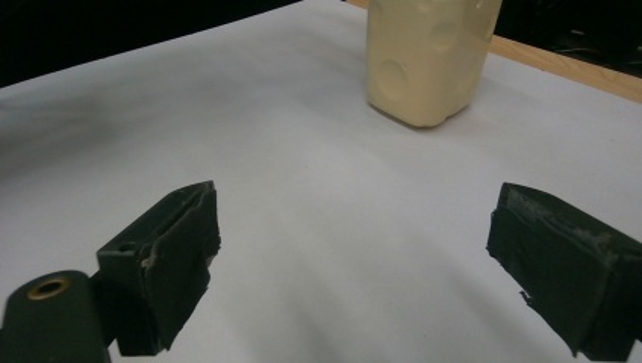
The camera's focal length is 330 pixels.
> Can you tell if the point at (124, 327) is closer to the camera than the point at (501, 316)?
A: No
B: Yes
B
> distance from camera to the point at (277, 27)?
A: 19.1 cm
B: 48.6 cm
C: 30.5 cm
B
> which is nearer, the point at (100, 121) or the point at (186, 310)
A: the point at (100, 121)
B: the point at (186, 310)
B
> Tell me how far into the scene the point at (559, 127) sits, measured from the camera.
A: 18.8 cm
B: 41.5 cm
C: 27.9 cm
C
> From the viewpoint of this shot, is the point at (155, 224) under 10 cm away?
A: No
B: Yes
B
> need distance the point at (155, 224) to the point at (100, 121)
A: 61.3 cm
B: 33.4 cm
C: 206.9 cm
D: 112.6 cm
B
